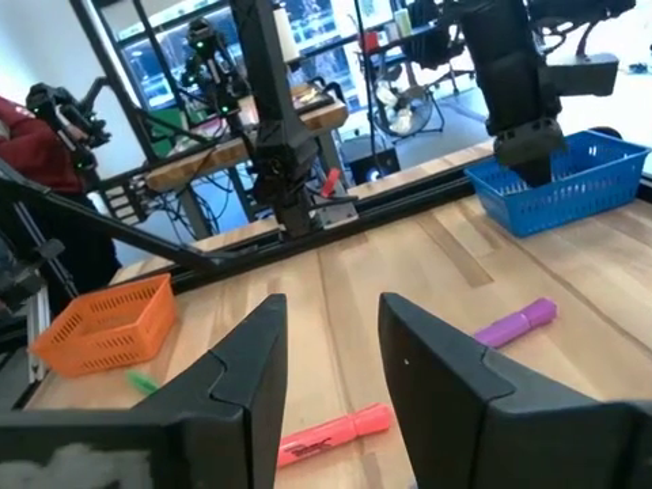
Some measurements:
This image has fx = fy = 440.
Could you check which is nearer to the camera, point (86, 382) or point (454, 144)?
point (86, 382)
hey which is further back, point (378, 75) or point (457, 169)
point (378, 75)
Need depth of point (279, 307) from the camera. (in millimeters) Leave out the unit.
93
